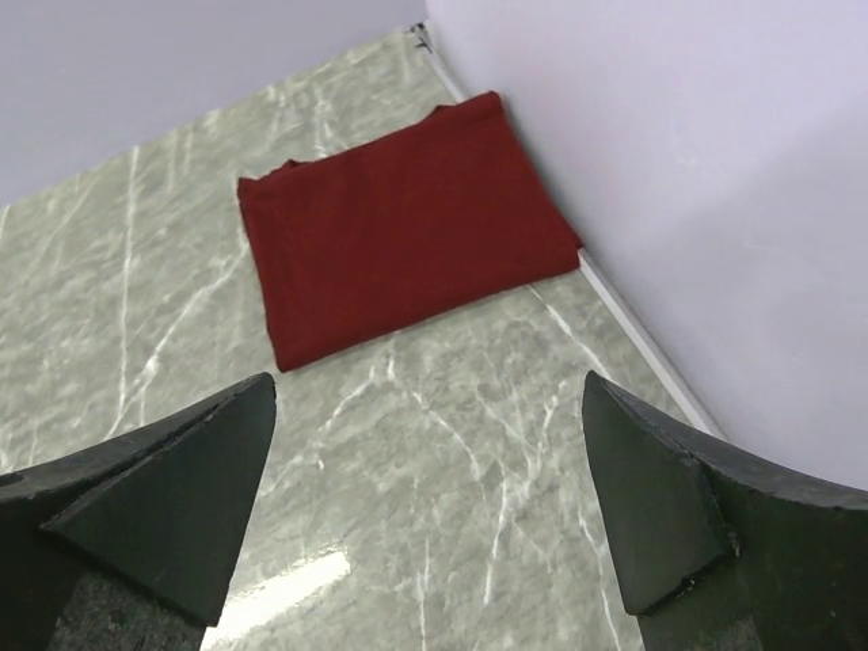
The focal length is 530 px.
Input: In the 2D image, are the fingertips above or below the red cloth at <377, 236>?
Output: In the 2D image, the fingertips are below the red cloth at <377, 236>.
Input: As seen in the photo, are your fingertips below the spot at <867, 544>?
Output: No.
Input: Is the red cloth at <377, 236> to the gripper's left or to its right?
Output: Left, no doubt.
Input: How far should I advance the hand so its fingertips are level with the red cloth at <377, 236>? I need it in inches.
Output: The red cloth at <377, 236>: 10.8 in.
